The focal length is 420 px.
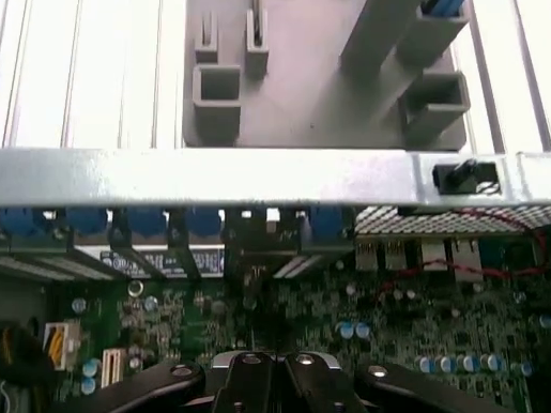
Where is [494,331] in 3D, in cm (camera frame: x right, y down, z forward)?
(13.5, 7.7, 26.7)

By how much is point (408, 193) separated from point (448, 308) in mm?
176

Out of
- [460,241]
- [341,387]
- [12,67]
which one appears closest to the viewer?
[341,387]

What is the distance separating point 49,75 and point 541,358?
0.380 metres

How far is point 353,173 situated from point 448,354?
0.190 meters

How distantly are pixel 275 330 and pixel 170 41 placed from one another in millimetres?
227

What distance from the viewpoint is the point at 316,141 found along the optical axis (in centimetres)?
30.4

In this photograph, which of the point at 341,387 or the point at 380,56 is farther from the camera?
the point at 380,56

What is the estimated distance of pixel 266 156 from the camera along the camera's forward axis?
0.383 ft

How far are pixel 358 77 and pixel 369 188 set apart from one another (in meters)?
0.226

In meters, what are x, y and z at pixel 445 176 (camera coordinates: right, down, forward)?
(0.049, -0.009, 0.123)

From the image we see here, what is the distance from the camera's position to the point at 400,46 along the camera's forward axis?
324 millimetres

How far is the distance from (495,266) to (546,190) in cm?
16.9

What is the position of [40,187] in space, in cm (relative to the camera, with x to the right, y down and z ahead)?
(-6.2, -0.5, 10.7)

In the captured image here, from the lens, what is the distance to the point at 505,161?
127mm

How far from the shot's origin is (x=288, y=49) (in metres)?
0.319

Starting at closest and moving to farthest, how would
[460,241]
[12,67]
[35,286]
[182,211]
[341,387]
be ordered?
1. [341,387]
2. [182,211]
3. [35,286]
4. [460,241]
5. [12,67]

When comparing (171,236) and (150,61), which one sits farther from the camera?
(150,61)

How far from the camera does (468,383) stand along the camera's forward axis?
0.255 metres

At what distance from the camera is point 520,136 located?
0.333 meters

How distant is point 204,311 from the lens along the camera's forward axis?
0.248 metres

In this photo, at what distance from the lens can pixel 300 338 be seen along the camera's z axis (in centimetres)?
25.1

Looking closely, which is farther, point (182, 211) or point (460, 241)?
point (460, 241)
